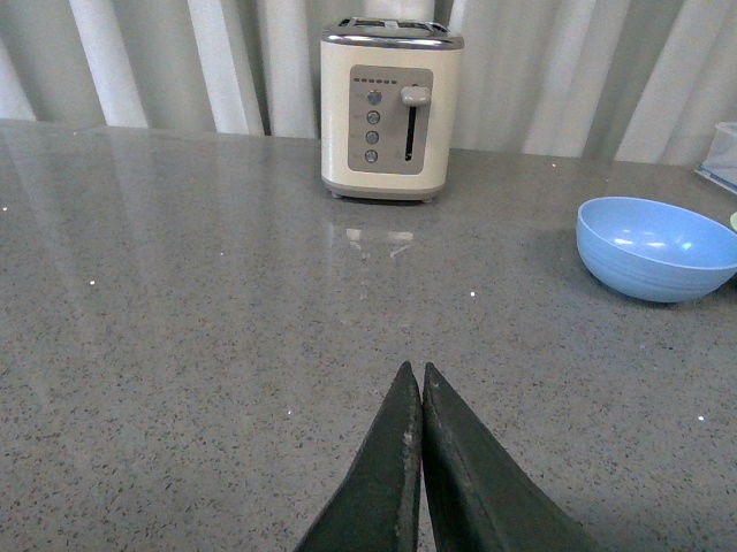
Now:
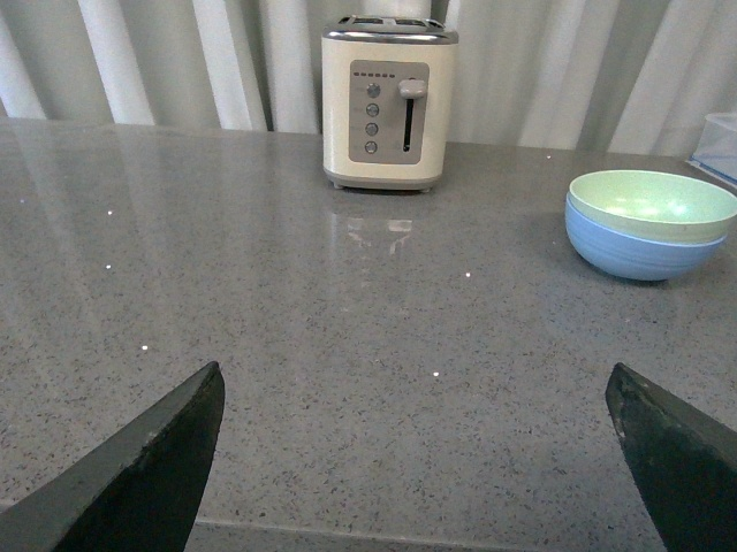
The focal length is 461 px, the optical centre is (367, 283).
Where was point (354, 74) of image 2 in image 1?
[354, 79]
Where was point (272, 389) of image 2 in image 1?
[262, 424]
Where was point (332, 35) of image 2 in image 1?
[331, 38]
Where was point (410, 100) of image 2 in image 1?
[413, 108]
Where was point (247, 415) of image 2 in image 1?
[234, 455]
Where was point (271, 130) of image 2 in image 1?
[268, 134]
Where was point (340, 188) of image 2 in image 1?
[338, 197]
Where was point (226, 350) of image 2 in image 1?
[214, 378]
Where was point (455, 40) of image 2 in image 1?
[460, 46]
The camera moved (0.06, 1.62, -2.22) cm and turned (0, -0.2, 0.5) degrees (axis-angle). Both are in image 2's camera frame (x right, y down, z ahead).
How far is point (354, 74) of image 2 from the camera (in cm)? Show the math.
Same point in image 1: (354, 79)
Lens distortion: small
With the camera's turn undone = (354, 79) rotated by (0, 0.2, -0.5) degrees = (354, 79)
Parallax in y = 79 - 74 = 5 px, too small to triangulate
Depth by eye ≈ 48.5 cm
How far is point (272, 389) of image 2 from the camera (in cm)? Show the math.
Same point in image 1: (262, 424)
Lens distortion: small
With the camera's turn undone = (262, 424) rotated by (0, 0.2, -0.5) degrees = (265, 425)
Parallax in y = 425 - 389 = 36 px
Pixels from centre = 425 - 283 = 142 px
Depth = (focal length · move down - pixels from centre · move ahead) / parallax = (461 · 1.62 - 142 · (-2.22)) / 36 = (746.82 - (-315.24)) / 36 = 1062.06 / 36 = 29.5 cm
